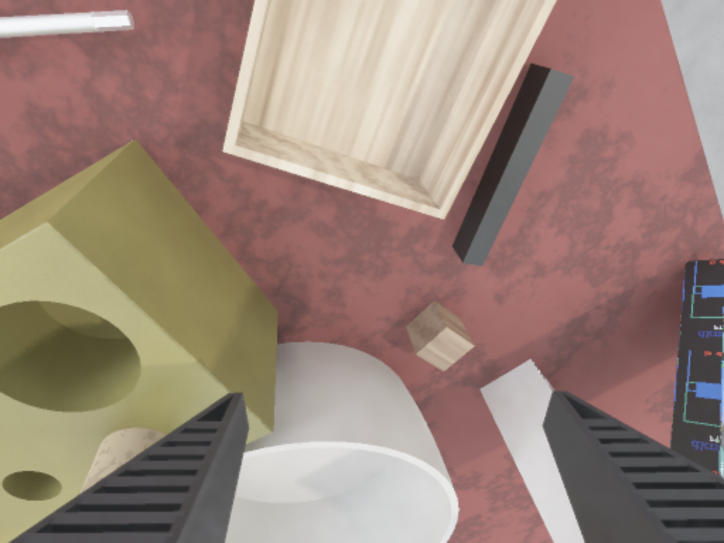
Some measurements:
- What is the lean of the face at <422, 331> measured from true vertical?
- ~0 deg
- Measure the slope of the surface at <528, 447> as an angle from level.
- ~90 deg
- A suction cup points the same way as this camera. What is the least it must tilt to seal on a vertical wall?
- ~56 deg
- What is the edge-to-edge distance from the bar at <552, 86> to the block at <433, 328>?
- ~3.1 centimeters
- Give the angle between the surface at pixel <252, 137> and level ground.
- ~90 deg
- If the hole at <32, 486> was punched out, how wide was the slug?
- ~1.8 centimeters
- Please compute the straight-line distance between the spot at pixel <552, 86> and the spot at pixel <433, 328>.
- ~11.3 centimeters
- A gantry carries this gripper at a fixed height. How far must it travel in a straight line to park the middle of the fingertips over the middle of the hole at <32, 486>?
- ~12.9 centimeters
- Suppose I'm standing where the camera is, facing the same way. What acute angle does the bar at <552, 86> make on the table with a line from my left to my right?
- ~74 deg
